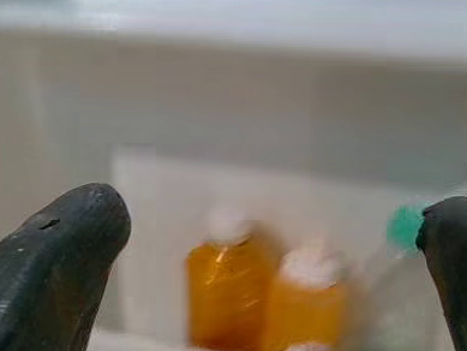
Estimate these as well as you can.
Please say whether the white cap at <228, 224> is narrow enough for gripper fingers that open to 20 mm. (yes/no)
No.
What should the robot do to move the orange juice bottle at <231, 269> to where the white cap at <228, 224> is? Give the distances along the camera's left/right, up/down and forward/back. In millimeters, please. No need to be exact.
Left: 2 mm, then up: 30 mm, then forward: 3 mm.
